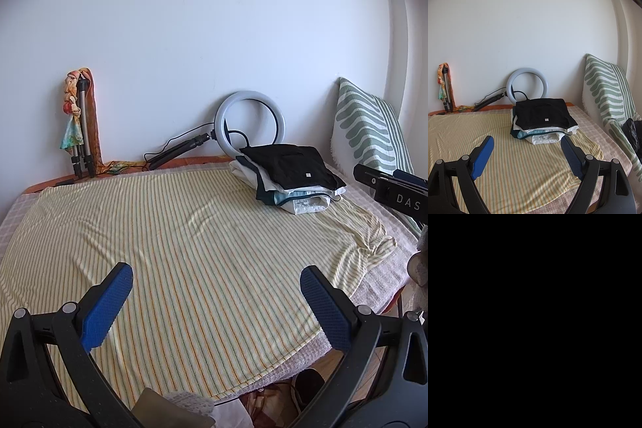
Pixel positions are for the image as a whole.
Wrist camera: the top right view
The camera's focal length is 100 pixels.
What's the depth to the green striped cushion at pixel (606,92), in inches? Roughly 21.6 inches.
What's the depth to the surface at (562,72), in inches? Roughly 25.3 inches.
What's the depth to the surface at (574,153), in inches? Roughly 3.1 inches.
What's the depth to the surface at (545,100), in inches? Roughly 19.0 inches.
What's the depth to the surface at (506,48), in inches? Roughly 18.8 inches.
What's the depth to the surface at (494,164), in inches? Roughly 10.2 inches.
